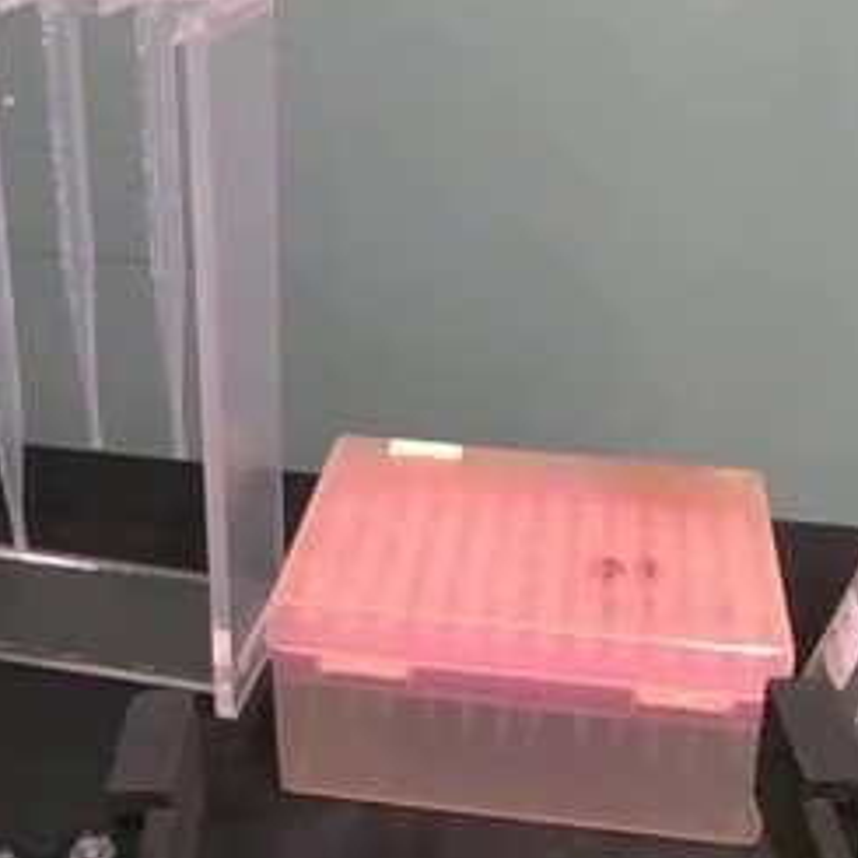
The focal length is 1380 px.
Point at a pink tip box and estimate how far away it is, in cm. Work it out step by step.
Position in the image: (544, 639)
Opposite edges: (276, 606), (794, 663)
Apparent size = √((794 - 276)² + (663 - 606)²) = 521 px
Actual size ≈ 11.2 cm
Distance from the camera = focal length × actual size / apparent size = 1380 × 11.2 / 521 = 29.7 cm
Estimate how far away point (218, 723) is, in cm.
34.9
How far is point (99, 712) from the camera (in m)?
0.354
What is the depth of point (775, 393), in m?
0.754
